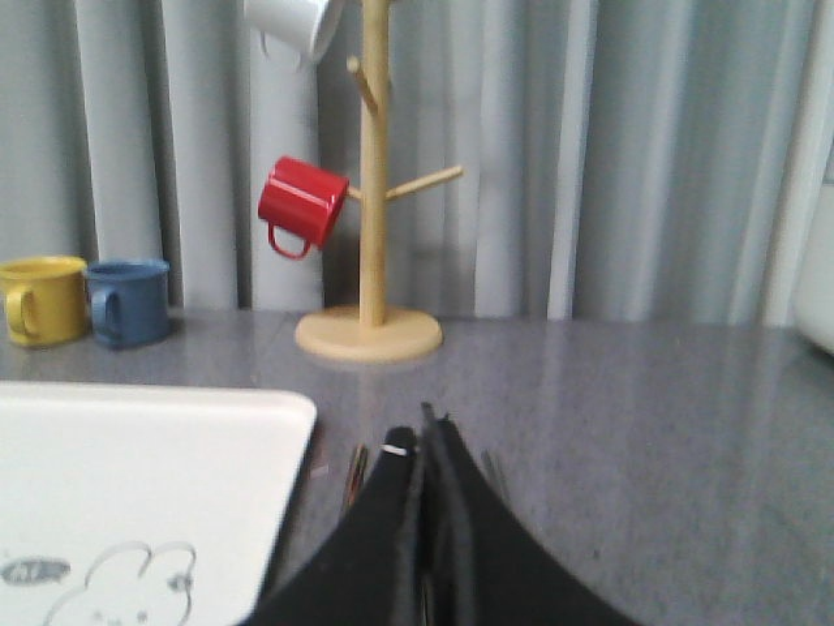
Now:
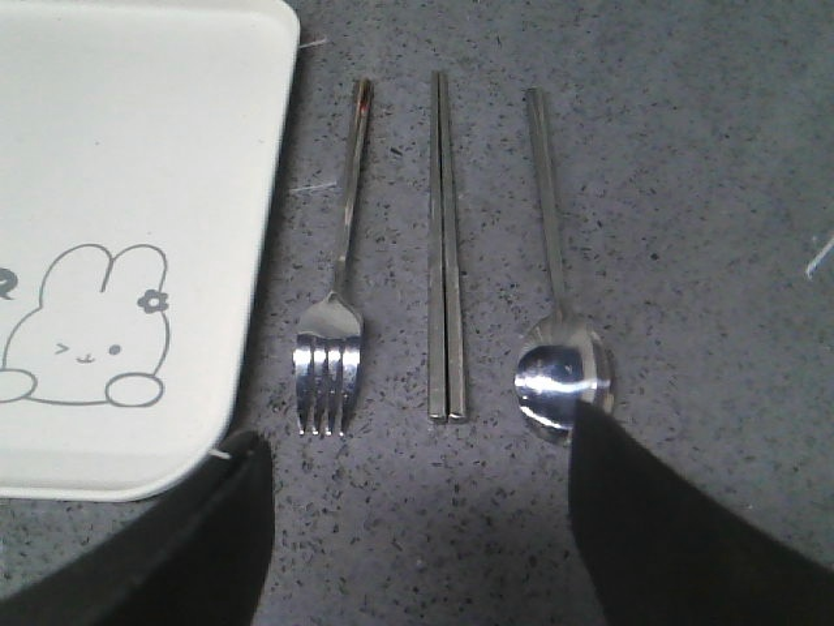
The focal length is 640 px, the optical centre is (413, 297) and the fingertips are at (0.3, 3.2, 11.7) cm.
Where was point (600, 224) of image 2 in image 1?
[548, 533]
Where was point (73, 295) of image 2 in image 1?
[115, 581]
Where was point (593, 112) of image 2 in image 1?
[534, 466]
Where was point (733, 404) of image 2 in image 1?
out of view
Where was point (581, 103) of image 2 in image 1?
[526, 459]
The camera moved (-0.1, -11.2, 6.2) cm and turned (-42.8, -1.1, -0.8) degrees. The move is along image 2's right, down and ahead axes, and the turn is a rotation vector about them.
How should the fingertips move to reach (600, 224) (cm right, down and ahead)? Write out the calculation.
Same point in image 1: (548, 533)
Lens distortion: small
Without the rotation = (548, 533) rotated by (42.8, 1.1, 0.8) degrees = (564, 33)
Parallax in y = 33 − 224 = -191 px
Pixels from centre = 33 − 297 = -264 px
Depth = (focal length × move down − pixels from centre × move ahead) ÷ parallax = (640 × (-11.2) − (-264) × 6.2) ÷ (-191) = (-7168 − (-1636.8)) ÷ (-191) = -5531.2 ÷ (-191) = 29.0 cm
Right of the camera = (x − centre x) × depth ÷ focal length = (600 − 413) × 29.0 ÷ 640 = 8.5 cm
Down from the camera = (y − centre y) × depth ÷ focal length = (224 − 297) × 29.0 ÷ 640 = -3.3 cm
Offset = (right, down, depth) − fingertips = (8.5, -3.3, 29.0) − (0.3, 3.2, 11.7) = (8.2, -6.5, 17.3) cm
Would closing now pinch that exact spot? no
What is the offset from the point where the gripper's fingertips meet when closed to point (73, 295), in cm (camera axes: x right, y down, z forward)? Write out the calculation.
Same point in image 1: (115, 581)
Lens distortion: small
Without the rotation = (115, 581) rotated by (42.8, 1.1, 0.8) degrees = (139, 74)
Parallax in y = 74 − 295 = -221 px
Pixels from centre = 74 − 297 = -223 px
Depth = (focal length × move down − pixels from centre × move ahead) ÷ parallax = (640 × (-11.2) − (-223) × 6.2) ÷ (-221) = (-7168 − (-1382.6)) ÷ (-221) = -5785.4 ÷ (-221) = 26.2 cm
Right of the camera ≈ -13.7 cm
Down from the camera ≈ -0.1 cm
Offset = (right, down, depth) − fingertips = (-13.7, -0.1, 26.2) − (0.3, 3.2, 11.7) = (-14.0, -3.3, 14.5) cm
Would closing now pinch that exact spot? no
